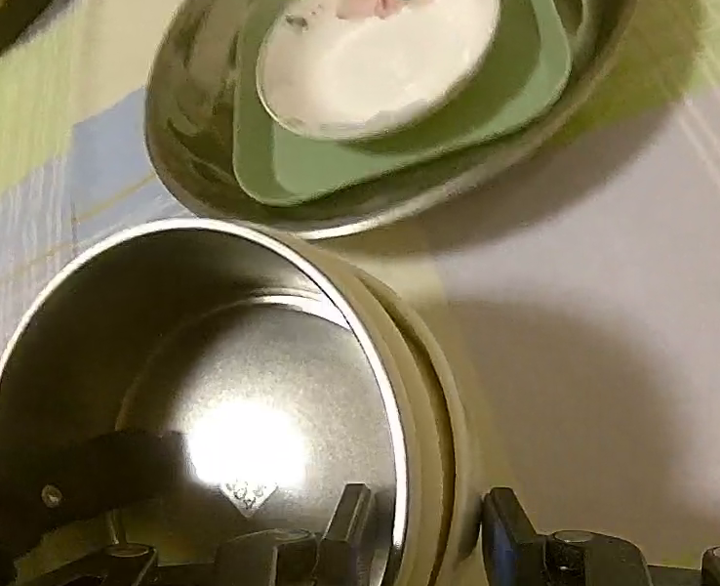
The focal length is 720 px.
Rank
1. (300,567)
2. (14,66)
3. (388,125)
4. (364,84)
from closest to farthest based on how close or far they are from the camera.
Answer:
(300,567) < (388,125) < (364,84) < (14,66)

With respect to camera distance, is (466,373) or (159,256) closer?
(159,256)

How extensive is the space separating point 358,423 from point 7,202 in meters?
0.332

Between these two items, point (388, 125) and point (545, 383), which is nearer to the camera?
point (545, 383)

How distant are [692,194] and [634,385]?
2.67 inches

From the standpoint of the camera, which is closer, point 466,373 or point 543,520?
point 543,520

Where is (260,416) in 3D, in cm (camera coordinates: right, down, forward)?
(-2.5, 3.0, 17.6)

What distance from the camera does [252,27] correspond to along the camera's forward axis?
1.087 feet

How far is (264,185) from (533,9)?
0.126 m

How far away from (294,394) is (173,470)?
0.134 ft

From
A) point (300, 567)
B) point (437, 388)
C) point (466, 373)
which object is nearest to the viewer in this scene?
point (300, 567)

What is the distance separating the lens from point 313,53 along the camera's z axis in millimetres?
308

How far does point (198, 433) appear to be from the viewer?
0.182 m

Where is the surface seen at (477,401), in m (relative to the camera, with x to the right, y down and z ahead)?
(0.037, 0.034, 0.226)

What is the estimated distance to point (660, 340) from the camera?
0.682 feet

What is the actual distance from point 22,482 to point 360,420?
3.25 inches

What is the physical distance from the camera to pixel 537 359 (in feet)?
0.731

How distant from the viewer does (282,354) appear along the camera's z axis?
0.176 m

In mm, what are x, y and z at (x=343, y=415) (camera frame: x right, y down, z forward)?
(-4, 28, 166)

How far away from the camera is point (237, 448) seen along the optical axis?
0.580 feet

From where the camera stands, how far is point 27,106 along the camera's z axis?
438mm

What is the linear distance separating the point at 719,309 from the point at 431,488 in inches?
4.99

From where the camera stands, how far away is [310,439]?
0.169m
